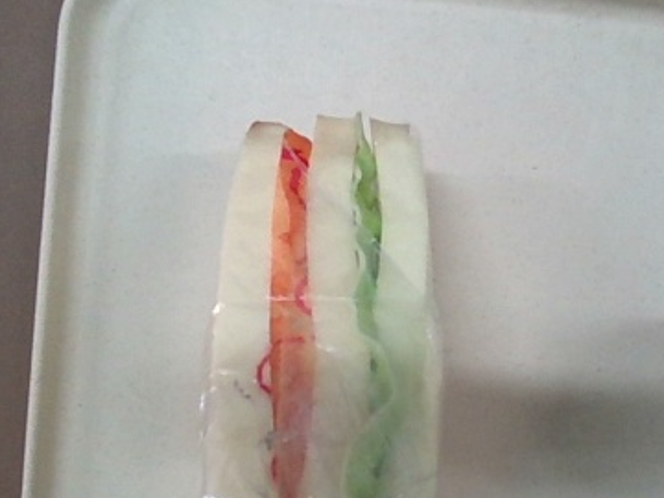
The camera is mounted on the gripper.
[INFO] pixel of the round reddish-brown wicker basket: no round reddish-brown wicker basket in view
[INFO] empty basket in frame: no
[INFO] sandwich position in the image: (321,397)
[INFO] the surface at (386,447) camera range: 0.14 m
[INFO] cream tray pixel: (604,155)
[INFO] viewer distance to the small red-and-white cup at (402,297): can't see any small red-and-white cup
